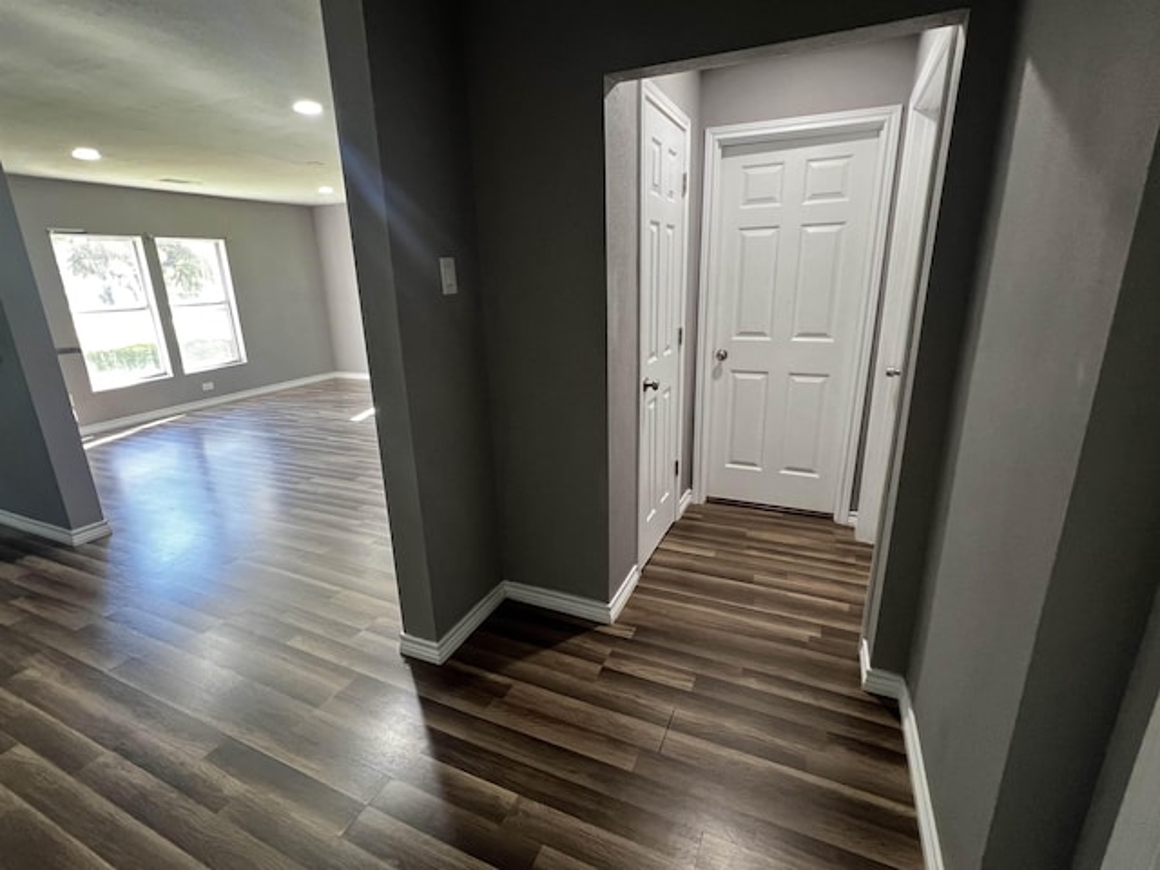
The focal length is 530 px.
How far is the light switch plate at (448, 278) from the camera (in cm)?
184.2
